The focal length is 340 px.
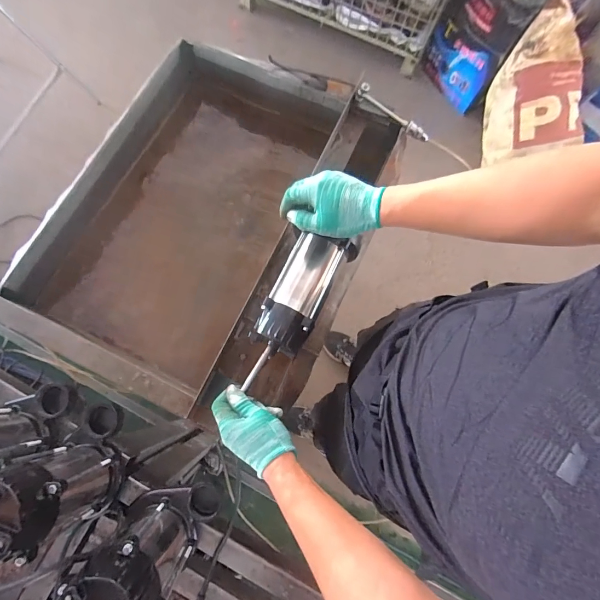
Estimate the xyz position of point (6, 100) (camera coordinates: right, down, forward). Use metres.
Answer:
(-1.402, -0.947, 1.533)

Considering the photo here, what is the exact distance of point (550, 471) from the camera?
19.3 cm

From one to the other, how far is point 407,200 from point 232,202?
49.0cm

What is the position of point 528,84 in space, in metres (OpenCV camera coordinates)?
(0.840, -0.798, 1.407)

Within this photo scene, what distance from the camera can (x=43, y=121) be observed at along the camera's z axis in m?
1.413

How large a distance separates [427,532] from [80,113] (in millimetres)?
1919

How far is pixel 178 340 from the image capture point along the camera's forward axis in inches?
29.81

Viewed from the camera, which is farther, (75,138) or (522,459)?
(75,138)

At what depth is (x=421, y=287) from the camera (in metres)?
1.429

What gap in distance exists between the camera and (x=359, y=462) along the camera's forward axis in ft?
1.579

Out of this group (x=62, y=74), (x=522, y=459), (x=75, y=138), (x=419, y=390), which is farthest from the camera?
(x=75, y=138)

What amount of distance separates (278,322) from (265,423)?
6.16 inches

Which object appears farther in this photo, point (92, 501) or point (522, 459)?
point (92, 501)

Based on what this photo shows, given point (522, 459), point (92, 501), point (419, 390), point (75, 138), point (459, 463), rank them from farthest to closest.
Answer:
1. point (75, 138)
2. point (92, 501)
3. point (419, 390)
4. point (459, 463)
5. point (522, 459)

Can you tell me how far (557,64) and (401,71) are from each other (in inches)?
24.00

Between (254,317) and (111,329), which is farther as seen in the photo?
(111,329)

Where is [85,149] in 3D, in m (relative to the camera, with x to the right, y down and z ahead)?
(-1.033, -0.716, 1.561)

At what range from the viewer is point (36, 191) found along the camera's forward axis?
1.520 m

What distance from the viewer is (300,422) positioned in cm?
124.3

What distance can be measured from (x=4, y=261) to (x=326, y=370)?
1390 mm

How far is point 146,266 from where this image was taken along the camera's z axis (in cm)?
77.4

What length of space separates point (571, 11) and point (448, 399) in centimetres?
163.9

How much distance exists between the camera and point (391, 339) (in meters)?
0.463
